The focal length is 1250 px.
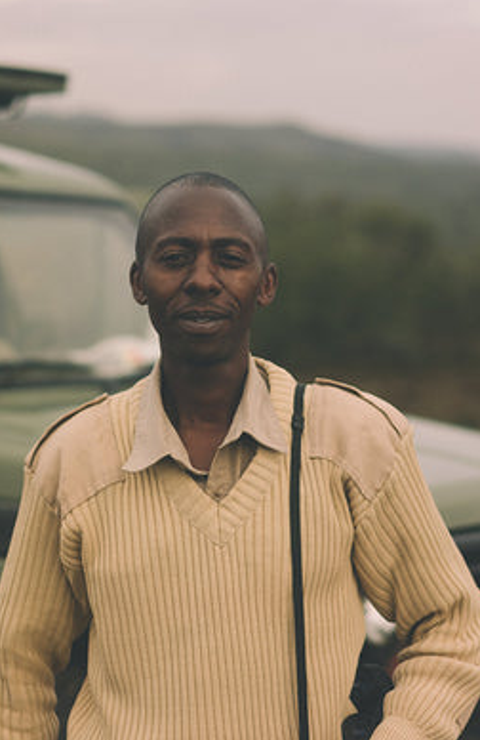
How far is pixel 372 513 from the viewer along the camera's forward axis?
1.79 m

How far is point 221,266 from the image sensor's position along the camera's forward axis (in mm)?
1773

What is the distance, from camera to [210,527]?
1.71 m

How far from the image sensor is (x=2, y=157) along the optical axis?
434 cm

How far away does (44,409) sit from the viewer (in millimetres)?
3522

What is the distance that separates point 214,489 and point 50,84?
9.06ft

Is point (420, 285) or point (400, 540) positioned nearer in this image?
point (400, 540)

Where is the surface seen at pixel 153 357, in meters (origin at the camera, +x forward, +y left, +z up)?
(3.97, 0.27, 0.04)

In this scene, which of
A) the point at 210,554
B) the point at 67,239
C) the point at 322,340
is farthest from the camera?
the point at 322,340

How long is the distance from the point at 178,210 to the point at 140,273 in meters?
0.12

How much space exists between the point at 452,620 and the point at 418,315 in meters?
28.5

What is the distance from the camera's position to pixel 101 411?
6.13 feet

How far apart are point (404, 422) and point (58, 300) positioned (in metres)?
2.30

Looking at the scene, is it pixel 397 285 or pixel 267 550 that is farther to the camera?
pixel 397 285

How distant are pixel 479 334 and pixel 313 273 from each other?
422cm

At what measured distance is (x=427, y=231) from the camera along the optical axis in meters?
41.0

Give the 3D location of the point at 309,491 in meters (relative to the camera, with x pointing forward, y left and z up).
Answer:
(1.75, -0.10, -0.17)

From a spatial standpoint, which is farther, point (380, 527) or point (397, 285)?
point (397, 285)

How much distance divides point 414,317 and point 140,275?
1113 inches

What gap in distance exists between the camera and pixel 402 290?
29965mm

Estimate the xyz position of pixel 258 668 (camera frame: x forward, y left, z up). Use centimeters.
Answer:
(172, -2, -41)

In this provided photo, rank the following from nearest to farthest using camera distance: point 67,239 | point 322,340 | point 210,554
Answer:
point 210,554 → point 67,239 → point 322,340

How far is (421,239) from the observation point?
39651 mm
